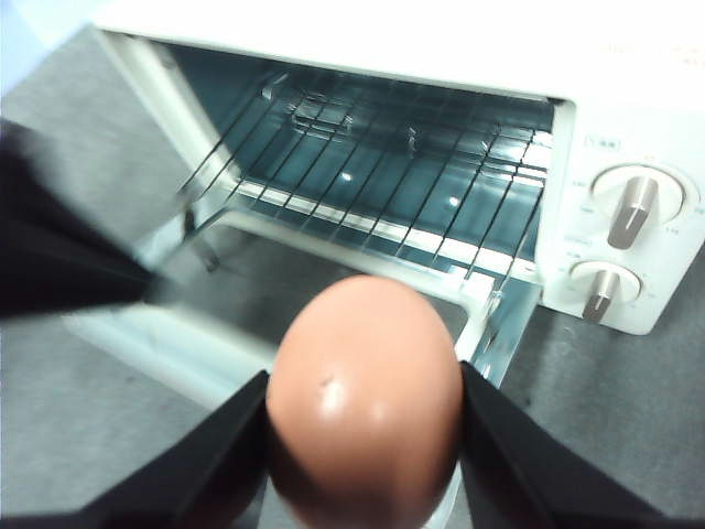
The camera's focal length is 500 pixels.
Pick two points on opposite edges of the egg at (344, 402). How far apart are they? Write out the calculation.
Real size ≈ 3.9 cm
Edge pixels: (266, 402), (461, 402)
Size in the image = 461 - 266 = 195 px
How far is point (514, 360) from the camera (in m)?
0.34
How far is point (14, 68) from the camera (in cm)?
70.3
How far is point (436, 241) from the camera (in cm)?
33.9
